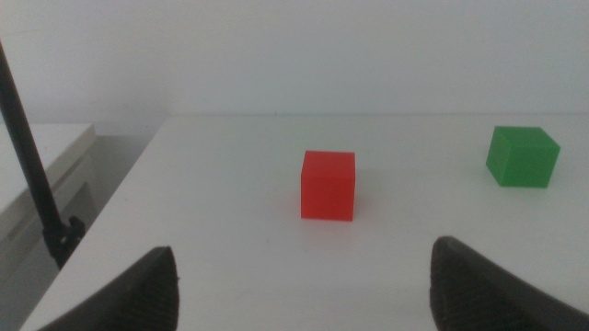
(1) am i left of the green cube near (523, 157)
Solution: Yes.
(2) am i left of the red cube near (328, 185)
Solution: Yes.
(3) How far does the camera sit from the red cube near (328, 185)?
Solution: 402 mm.
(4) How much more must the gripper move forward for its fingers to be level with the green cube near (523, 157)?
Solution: 326 mm.
